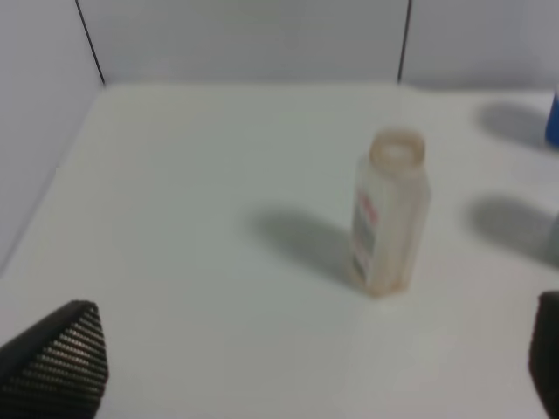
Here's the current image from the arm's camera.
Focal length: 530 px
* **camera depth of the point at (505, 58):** 65.6 centimetres
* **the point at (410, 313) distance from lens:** 42.0 centimetres
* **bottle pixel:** (390, 212)
